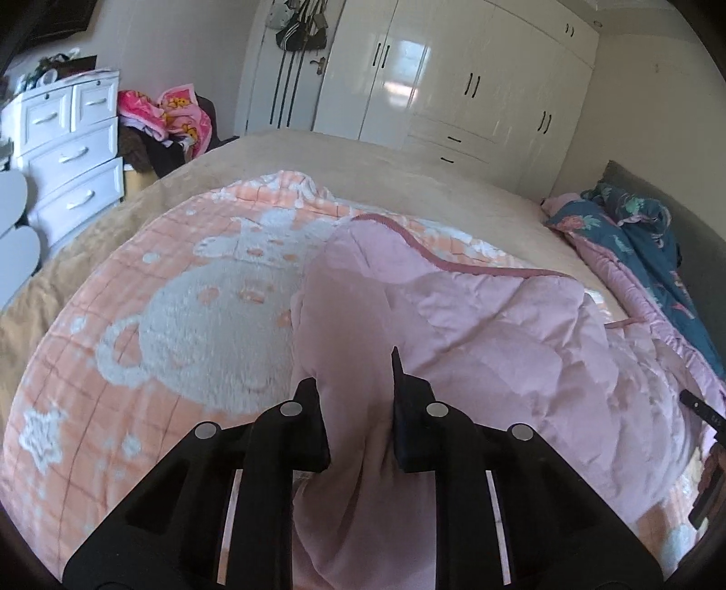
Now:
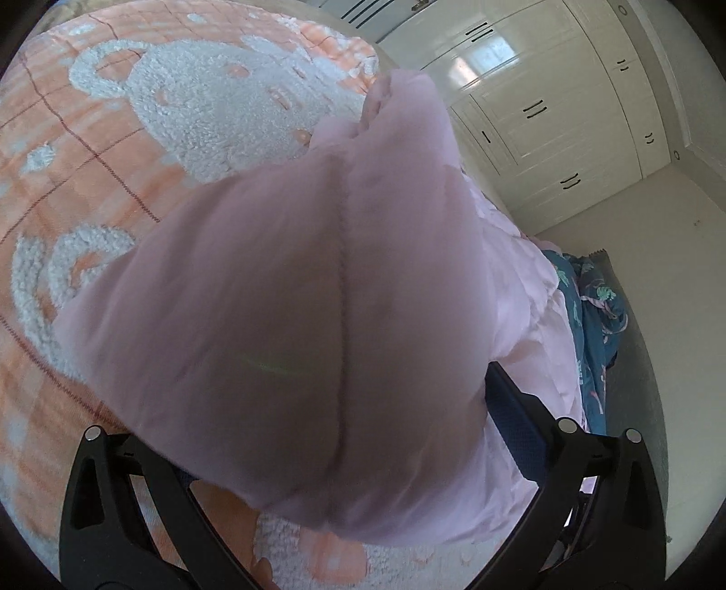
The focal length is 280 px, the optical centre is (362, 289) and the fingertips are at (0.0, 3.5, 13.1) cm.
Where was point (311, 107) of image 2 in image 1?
[280, 281]
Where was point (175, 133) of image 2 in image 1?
[201, 386]
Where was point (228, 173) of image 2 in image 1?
[250, 395]
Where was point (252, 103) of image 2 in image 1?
[235, 319]
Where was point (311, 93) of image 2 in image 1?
[274, 266]
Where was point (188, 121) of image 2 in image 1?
[204, 371]
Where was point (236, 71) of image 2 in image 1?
[208, 297]
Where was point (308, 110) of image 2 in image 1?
[279, 286]
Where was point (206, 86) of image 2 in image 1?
[197, 331]
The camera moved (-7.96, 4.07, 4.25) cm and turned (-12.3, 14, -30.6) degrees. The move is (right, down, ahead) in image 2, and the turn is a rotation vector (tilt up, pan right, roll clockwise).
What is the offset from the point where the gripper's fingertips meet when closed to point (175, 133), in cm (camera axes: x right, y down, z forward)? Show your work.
Match in image 1: (201, 386)
Lens distortion: noticeable, but triangulation still works here
Without the rotation = (201, 386) rotated by (12.3, -14, 30.6) degrees = (82, 206)
Disparity in x = 82 − 175 = -93 px
Pixels from centre = 82 − 362 = -280 px
Depth = (focal length × move right − pixels from centre × move ahead) ÷ disparity = (280 × (-7.96) − (-280) × 4.25) ÷ (-93) = (-2228.8 − (-1190)) ÷ (-93) = -1038.8 ÷ (-93) = 11.2 cm
Right of the camera ≈ -10.4 cm
Down from the camera ≈ -8.7 cm
From the fingertips = (right, down, depth) − fingertips = (-10.4, -8.7, 11.2) − (0.0, 3.5, 13.1) = (-10.4, -12.2, -1.9) cm
Between the fingers? no
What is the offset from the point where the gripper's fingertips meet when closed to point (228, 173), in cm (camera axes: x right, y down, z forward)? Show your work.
Match in image 1: (250, 395)
Lens distortion: too large to triangulate
Depth by eye ≈ 13.5 cm
Right of the camera ≈ -7.5 cm
Down from the camera ≈ -6.5 cm
From the fingertips = (right, down, depth) − fingertips = (-7.5, -6.5, 13.5) − (0.0, 3.5, 13.1) = (-7.5, -10.0, 0.4) cm
Between the fingers? no
